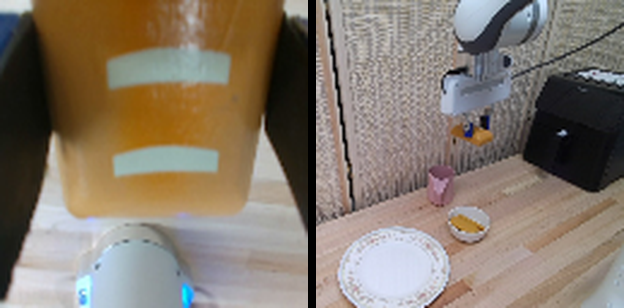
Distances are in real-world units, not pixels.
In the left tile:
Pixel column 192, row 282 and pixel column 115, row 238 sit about 14.8 centimeters from each other.
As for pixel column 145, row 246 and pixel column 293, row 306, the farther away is pixel column 293, row 306.
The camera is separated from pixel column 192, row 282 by 53.2 centimeters.
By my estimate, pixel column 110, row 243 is 45.8 centimeters from the camera.
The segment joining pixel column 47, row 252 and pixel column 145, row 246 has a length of 15.8 centimeters.
